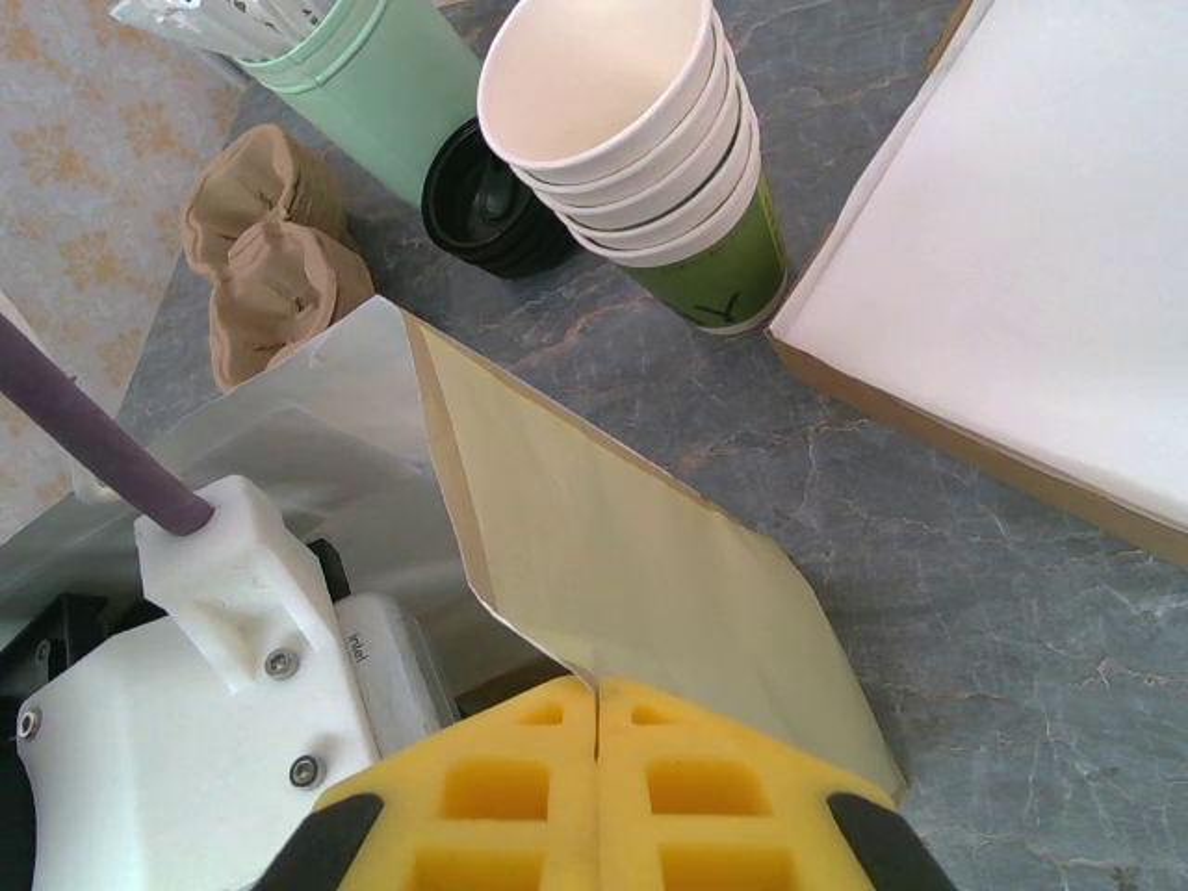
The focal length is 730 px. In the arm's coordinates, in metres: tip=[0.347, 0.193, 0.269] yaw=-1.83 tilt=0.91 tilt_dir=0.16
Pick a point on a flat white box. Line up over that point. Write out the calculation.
Flat white box: pixel (1038, 242)
Spot straight below the gripper: (878, 706)
Error right in the image ≈ 0.089 m
Error up in the image ≈ 0.172 m
Image right, in the arm's axes = (cos(yaw), sin(yaw)) = (cos(-1.83), sin(-1.83)) = (-0.256, -0.967)
Image up, in the arm's axes = (-sin(yaw), cos(yaw)) = (0.967, -0.256)
Move = error right × image right + error up × image up = 0.089 × (-0.256, -0.967) + 0.172 × (0.967, -0.256) = (0.144, -0.130) m
New position = tip + move = (0.347, 0.193) + (0.144, -0.130) = (0.491, 0.063) m
Length of the move = √(0.144² + (-0.130)²) = 0.194 m
Lined up to begin with (within 0.02 m)? 0.194 ≥ 0.02, so no
